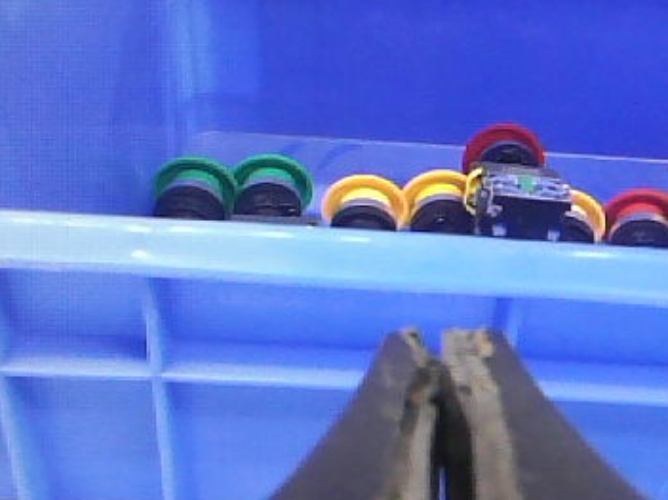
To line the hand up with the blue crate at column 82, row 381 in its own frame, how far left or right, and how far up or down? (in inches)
left: 3 inches, down: 1 inch
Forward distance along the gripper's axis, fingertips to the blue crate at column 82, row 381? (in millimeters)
64 millimeters
